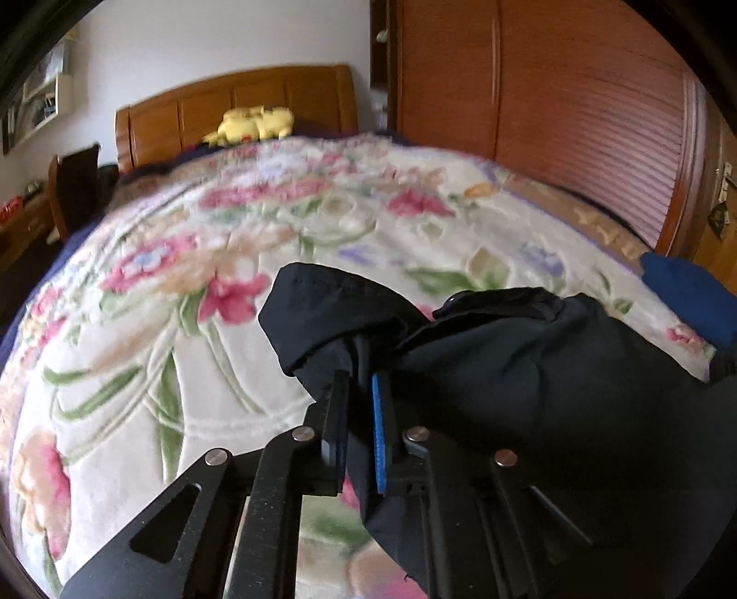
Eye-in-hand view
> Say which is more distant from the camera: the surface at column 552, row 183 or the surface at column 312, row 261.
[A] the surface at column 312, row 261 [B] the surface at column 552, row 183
[B] the surface at column 552, row 183
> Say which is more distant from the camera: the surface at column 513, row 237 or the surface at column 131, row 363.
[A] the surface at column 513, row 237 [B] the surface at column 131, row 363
[A] the surface at column 513, row 237
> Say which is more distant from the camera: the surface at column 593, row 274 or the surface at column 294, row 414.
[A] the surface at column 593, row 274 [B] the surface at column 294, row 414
[A] the surface at column 593, row 274
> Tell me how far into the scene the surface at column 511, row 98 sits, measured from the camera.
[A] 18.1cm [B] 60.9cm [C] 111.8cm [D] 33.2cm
[B] 60.9cm
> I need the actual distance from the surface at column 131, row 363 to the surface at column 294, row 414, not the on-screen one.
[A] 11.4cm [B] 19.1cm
[B] 19.1cm
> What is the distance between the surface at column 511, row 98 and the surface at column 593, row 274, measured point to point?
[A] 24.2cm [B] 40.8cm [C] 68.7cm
[C] 68.7cm
